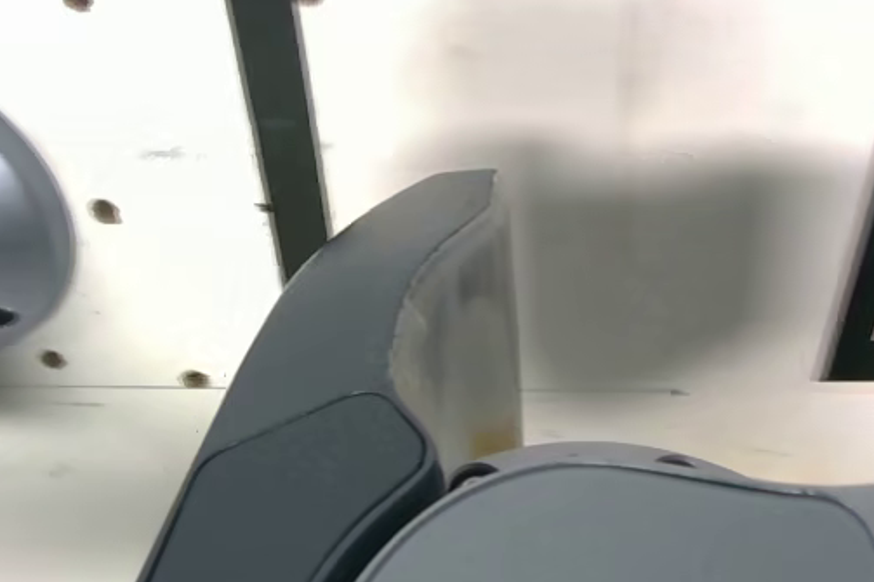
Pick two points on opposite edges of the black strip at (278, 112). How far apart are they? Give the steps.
Real size: about 1.9 cm
Edges: (250, 117), (312, 108)
Size in pixels = sqrt((312 - 250)^2 + (117 - 108)^2) = 63 px
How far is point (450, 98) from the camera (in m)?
0.198
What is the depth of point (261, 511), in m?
0.064
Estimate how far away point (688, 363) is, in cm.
24.4
